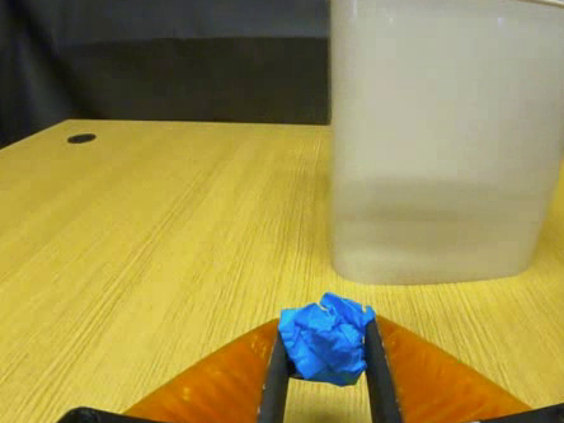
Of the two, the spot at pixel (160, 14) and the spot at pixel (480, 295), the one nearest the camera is the spot at pixel (480, 295).
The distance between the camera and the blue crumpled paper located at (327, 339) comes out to 131 mm.
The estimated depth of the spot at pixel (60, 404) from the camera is 186 mm.
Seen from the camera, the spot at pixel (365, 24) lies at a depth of 201 mm.
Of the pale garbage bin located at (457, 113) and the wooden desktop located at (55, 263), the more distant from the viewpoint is the wooden desktop.
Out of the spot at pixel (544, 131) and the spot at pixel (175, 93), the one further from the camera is the spot at pixel (175, 93).
